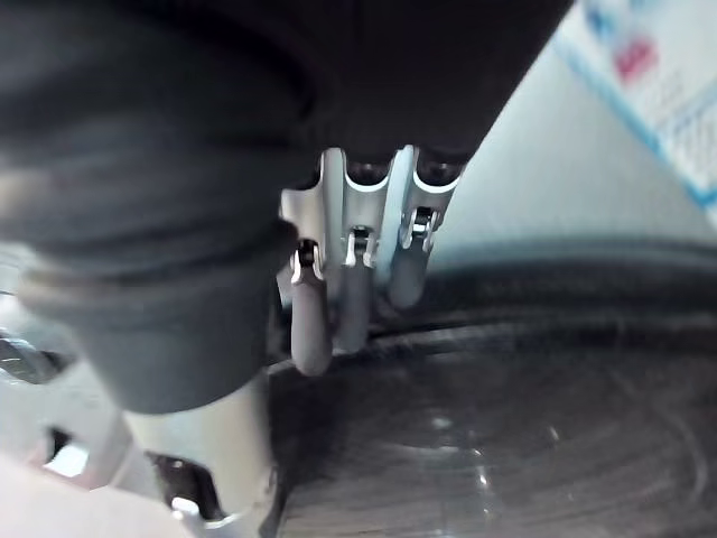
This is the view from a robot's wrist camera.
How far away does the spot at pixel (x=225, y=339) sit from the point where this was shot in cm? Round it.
6
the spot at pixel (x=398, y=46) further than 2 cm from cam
Yes
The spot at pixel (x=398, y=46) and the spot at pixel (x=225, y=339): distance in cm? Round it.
6
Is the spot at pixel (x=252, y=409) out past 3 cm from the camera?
Yes
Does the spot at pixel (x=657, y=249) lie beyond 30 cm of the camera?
No
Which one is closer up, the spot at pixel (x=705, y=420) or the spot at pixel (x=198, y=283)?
spot at pixel (x=198, y=283)
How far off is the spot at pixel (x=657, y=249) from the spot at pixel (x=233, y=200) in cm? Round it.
17
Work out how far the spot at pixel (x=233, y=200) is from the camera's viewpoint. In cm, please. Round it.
5
